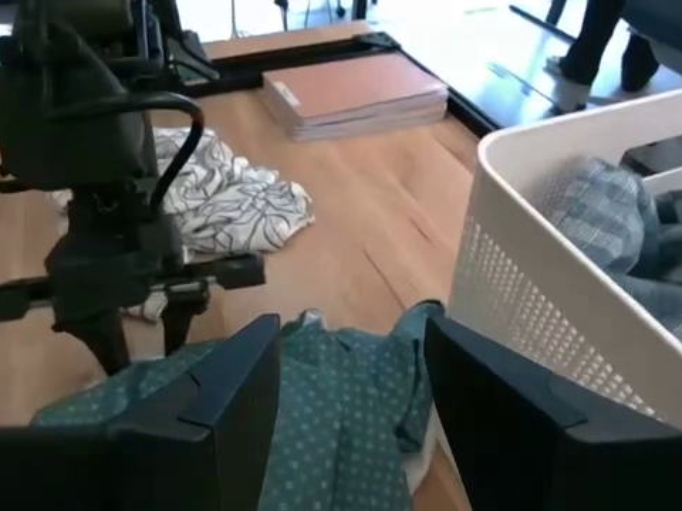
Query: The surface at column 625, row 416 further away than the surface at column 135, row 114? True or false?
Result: false
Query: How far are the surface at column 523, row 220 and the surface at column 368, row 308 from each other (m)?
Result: 0.247 m
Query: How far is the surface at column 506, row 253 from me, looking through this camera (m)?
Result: 0.180 m
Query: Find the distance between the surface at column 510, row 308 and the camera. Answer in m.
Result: 0.189 m
